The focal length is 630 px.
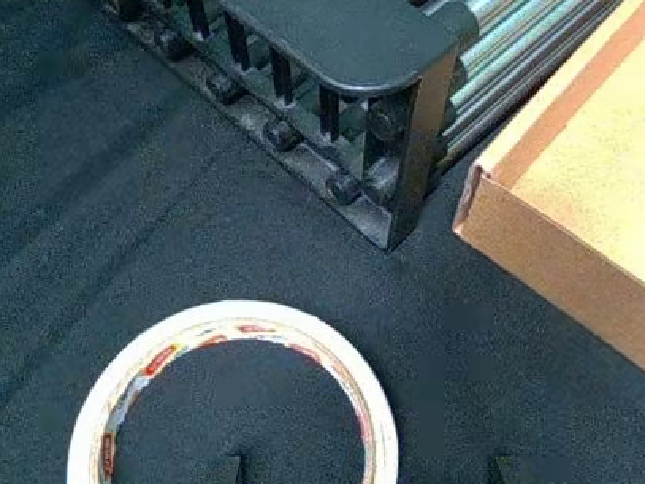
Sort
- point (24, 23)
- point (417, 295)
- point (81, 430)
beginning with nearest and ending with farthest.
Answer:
point (81, 430), point (417, 295), point (24, 23)

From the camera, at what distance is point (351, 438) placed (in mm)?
182

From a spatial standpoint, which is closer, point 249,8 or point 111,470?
point 249,8

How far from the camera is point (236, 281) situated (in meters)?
0.211

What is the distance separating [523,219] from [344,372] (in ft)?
0.231

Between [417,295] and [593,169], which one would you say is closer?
[417,295]

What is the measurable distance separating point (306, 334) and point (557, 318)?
82mm

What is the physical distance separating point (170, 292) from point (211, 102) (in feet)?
0.272

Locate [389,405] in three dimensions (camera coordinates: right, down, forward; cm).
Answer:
(1.9, 4.7, 17.7)

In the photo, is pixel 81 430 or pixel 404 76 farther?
pixel 81 430

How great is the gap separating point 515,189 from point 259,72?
0.331 ft

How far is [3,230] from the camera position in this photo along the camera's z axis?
0.224 meters

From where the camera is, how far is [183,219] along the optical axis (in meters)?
0.224

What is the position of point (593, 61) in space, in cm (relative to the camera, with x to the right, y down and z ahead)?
(9.1, -6.1, 21.0)

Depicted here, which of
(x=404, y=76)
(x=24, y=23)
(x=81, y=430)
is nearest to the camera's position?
(x=404, y=76)

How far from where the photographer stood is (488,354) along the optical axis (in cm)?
19.4

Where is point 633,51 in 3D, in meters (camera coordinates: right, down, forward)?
(0.128, -0.078, 0.257)

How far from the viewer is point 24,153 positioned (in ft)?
0.793

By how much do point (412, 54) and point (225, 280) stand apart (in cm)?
10.4

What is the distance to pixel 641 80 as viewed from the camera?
0.249 metres

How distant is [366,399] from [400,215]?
0.057 metres

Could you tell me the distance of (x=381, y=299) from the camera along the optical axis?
8.09 inches

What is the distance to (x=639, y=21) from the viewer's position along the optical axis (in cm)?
23.2
